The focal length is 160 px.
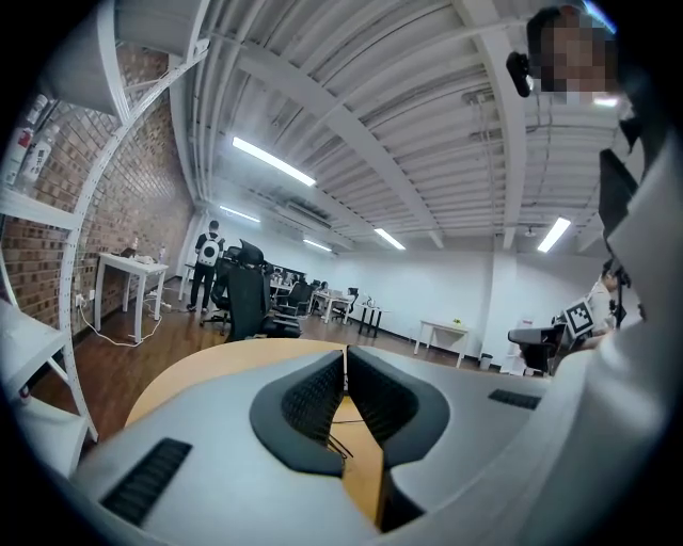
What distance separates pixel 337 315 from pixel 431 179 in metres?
4.130

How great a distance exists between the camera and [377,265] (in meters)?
4.826

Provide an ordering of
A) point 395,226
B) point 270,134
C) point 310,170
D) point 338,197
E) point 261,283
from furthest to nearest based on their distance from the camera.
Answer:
point 395,226 → point 338,197 → point 310,170 → point 270,134 → point 261,283

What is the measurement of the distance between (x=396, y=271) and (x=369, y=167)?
9.625ft

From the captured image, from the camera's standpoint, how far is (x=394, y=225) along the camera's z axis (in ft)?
12.711

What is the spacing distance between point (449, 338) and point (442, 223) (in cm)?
262.3

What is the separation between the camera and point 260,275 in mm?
1385

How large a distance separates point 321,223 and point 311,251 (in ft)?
3.464

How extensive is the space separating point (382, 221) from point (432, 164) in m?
2.033

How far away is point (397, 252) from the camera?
14.904ft

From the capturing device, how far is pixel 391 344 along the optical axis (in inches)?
128.95

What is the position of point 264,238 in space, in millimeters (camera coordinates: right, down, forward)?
(-2179, -917, 4138)

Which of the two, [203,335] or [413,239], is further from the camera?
[413,239]

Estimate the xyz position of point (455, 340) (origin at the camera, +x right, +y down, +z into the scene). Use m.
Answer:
(2.534, 1.574, 3.060)

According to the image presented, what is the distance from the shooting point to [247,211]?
11.964 feet

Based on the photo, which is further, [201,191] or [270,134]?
[201,191]

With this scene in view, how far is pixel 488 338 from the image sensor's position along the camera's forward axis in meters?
2.611

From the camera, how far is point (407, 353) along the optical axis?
112.50 inches

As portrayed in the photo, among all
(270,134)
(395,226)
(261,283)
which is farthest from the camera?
(395,226)

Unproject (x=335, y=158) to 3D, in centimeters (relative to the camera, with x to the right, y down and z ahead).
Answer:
(-11.5, -171.4, 214.2)

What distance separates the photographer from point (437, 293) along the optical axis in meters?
3.606

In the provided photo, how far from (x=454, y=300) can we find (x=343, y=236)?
365.4 centimetres

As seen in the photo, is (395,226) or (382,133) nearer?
(382,133)
